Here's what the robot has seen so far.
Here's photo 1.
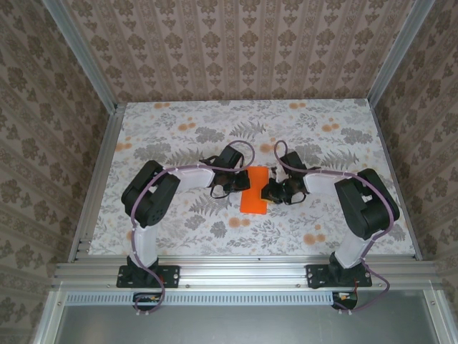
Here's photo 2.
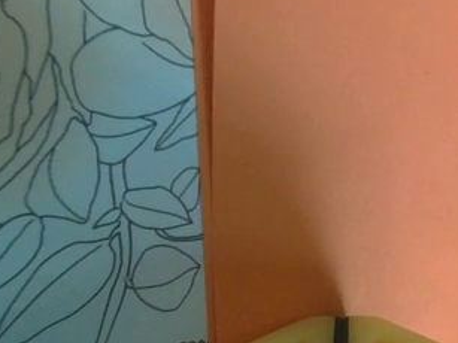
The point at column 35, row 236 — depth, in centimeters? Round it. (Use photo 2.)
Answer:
7 cm
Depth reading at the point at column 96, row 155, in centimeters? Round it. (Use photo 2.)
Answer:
7 cm
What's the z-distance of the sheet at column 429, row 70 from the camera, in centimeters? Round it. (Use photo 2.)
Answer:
9 cm
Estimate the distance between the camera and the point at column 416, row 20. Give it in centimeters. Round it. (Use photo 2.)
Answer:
8 cm
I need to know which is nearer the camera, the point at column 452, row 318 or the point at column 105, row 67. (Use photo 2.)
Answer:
the point at column 105, row 67
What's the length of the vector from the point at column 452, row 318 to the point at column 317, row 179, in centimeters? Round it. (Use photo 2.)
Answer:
4 cm
